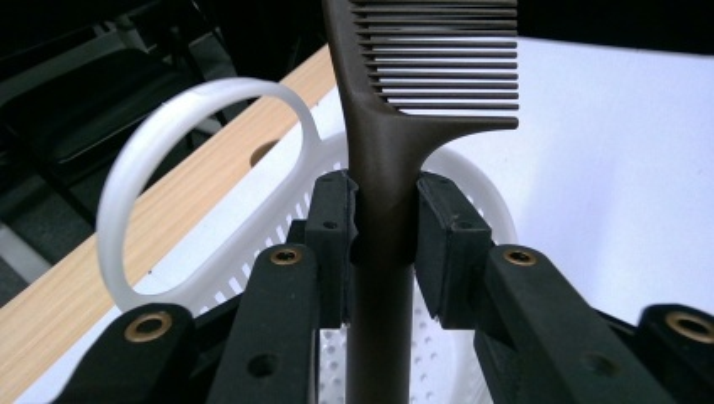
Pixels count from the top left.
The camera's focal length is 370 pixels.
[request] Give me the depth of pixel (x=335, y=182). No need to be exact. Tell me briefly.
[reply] 10 cm or so.
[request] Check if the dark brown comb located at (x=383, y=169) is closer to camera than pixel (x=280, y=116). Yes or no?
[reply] Yes.
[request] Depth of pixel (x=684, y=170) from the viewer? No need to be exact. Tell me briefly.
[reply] Roughly 25 cm.
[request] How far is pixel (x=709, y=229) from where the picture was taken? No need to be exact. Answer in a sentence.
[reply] It's about 21 cm away.
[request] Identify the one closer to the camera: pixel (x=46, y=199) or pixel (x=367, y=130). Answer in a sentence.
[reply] That would be pixel (x=367, y=130).
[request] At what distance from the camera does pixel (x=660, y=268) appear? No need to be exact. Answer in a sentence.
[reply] The depth is 20 cm.
